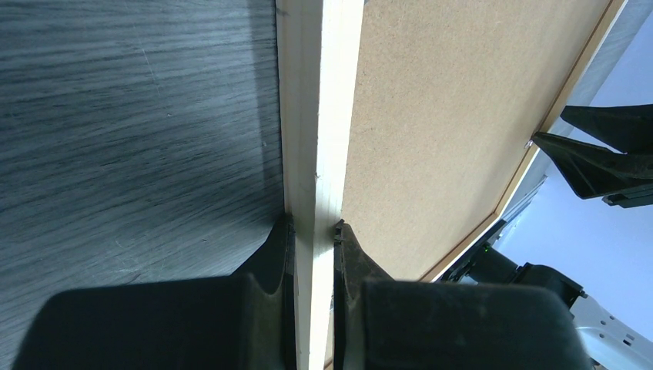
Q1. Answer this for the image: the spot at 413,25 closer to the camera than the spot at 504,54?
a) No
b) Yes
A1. b

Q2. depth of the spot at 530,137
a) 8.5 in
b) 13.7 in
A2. b

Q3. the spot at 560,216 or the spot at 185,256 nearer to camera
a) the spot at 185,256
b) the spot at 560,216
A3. a

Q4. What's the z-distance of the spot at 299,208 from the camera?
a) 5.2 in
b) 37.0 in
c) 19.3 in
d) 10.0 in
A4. a

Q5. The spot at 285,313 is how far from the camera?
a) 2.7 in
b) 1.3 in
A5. a

